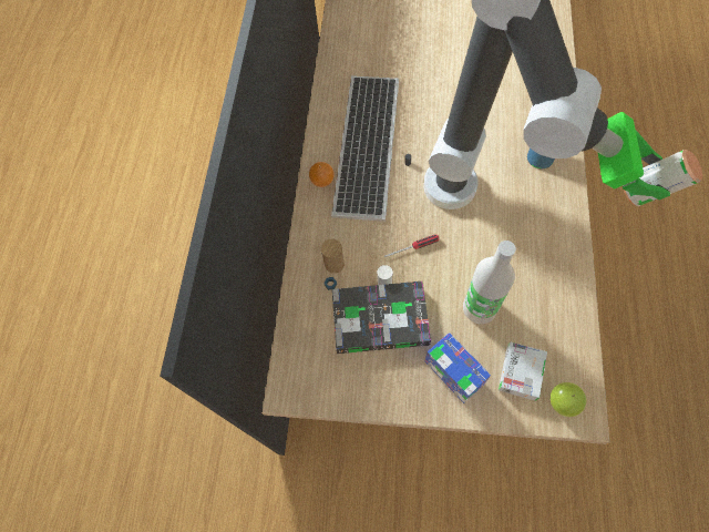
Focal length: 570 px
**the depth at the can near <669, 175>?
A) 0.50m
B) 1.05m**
B)

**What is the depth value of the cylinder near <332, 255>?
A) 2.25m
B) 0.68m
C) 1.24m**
C)

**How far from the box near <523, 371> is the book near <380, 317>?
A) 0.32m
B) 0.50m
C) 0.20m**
A)

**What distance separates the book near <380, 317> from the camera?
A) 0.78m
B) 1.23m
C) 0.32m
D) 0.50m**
B)

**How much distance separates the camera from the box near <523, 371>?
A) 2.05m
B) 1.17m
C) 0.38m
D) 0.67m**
B)

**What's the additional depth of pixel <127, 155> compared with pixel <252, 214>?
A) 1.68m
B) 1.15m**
B)

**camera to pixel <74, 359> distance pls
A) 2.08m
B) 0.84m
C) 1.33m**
A)

